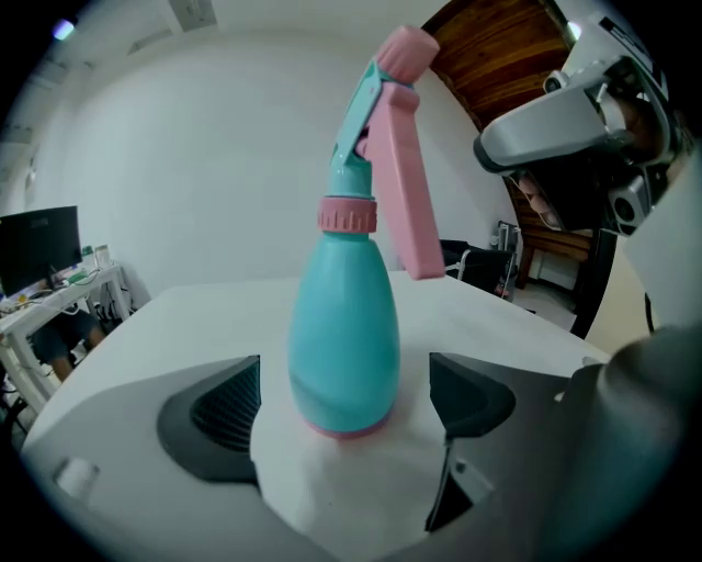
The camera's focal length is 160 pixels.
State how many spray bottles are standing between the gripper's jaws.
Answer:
There is one spray bottle between the jaws.
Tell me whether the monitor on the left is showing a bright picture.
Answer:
No, it's dark.
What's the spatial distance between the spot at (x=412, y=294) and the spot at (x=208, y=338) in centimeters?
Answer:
37.1
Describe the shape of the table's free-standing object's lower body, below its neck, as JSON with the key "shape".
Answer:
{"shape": "rounded teardrop, narrowing toward the top"}
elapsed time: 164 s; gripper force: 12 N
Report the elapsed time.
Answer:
The elapsed time is 164 s.
